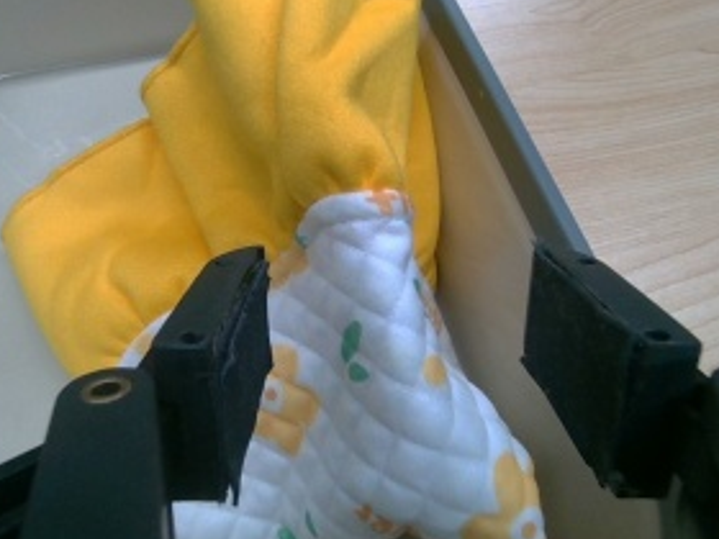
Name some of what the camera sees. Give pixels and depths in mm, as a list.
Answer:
- yellow cloth [311, 91]: 121 mm
- white cloth [376, 383]: 122 mm

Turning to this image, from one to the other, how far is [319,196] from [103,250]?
0.089 meters

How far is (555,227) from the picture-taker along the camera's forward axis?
13.5cm

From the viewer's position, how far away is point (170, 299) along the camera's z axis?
0.166m

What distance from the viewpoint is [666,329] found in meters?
0.073

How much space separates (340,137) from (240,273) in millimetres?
44

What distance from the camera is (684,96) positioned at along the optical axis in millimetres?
280

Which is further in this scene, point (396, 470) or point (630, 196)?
point (630, 196)

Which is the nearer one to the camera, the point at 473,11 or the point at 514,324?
the point at 514,324

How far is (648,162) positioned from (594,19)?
0.093 metres

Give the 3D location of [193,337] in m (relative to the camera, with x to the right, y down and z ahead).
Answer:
(-0.022, 0.009, 0.072)

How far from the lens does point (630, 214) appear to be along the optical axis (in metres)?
0.247

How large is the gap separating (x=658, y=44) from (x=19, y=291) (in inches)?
12.75

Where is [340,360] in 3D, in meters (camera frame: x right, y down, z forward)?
(-0.005, 0.022, 0.134)

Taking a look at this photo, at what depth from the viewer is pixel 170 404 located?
0.232ft

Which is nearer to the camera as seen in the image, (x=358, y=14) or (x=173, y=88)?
(x=358, y=14)

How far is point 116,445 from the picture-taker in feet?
0.188

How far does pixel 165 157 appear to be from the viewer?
0.604ft
